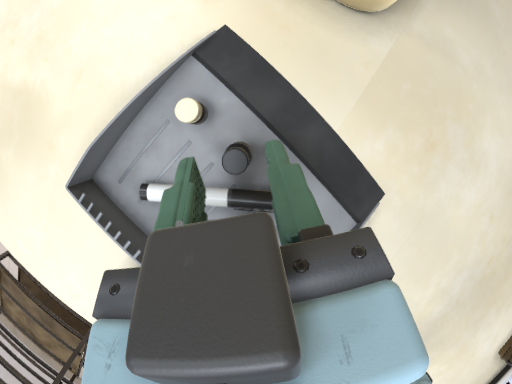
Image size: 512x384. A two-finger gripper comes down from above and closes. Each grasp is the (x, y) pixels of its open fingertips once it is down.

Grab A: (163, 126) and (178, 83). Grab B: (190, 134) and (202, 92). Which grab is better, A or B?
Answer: B

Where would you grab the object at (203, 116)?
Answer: [[188, 135], [204, 91]]

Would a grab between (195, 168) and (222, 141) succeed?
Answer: No

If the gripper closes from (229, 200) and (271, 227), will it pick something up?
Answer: No

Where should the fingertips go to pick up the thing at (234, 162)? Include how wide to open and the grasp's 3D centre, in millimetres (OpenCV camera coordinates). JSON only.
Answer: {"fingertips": [[215, 144], [260, 169]], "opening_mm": 39, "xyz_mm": [-14, -27, 189]}

